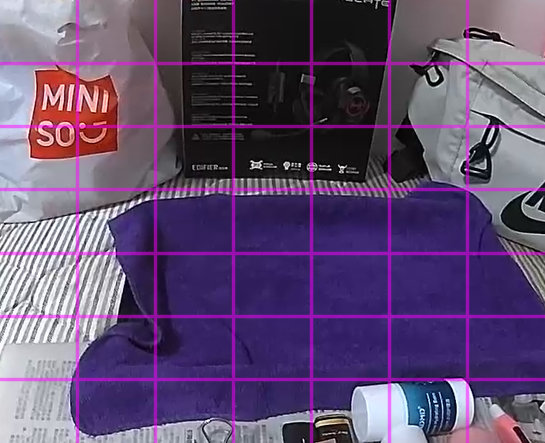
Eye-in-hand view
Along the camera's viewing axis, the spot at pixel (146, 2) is 20 inches out.
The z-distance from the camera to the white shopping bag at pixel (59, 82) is 16 inches.
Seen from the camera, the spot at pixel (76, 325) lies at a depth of 14 inches.
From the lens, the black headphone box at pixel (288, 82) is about 20 inches away.
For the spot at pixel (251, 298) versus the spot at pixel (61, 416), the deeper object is the spot at pixel (251, 298).
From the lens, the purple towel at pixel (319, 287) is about 16 inches away.
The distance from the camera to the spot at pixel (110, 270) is 17 inches.
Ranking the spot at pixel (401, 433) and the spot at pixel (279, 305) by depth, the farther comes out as the spot at pixel (279, 305).
